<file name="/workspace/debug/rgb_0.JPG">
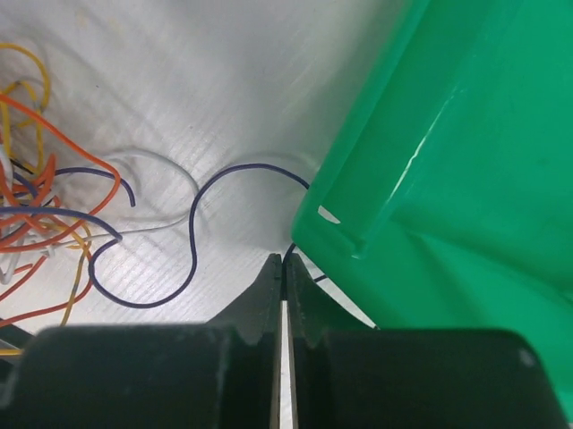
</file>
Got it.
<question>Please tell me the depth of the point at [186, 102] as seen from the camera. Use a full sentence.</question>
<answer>Seen from the camera, the point at [186, 102] lies at a depth of 13.2 cm.</answer>
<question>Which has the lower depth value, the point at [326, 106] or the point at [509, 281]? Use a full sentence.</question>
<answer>For the point at [326, 106] versus the point at [509, 281], closer to the camera is the point at [326, 106].</answer>
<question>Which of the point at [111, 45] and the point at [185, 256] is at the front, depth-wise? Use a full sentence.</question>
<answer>Between the point at [111, 45] and the point at [185, 256], the lens is nearest to the point at [111, 45].</answer>
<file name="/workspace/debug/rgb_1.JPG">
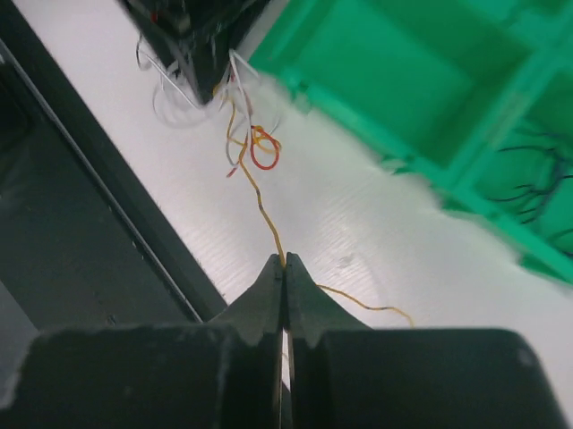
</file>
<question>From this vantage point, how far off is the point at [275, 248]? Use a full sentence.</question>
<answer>The distance between the lens and the point at [275, 248] is 32.5 cm.</answer>
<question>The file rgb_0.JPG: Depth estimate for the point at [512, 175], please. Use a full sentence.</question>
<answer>The depth of the point at [512, 175] is 14.7 cm.</answer>
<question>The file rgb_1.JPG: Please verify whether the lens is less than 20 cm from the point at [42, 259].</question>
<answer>No</answer>
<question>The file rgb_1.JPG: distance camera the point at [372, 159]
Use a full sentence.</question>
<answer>The distance from the camera to the point at [372, 159] comes out to 31.6 cm.</answer>
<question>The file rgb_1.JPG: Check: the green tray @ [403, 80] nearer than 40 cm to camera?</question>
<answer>Yes</answer>
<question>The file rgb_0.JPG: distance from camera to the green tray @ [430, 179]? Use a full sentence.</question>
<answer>The green tray @ [430, 179] sits 14.5 cm from the camera.</answer>
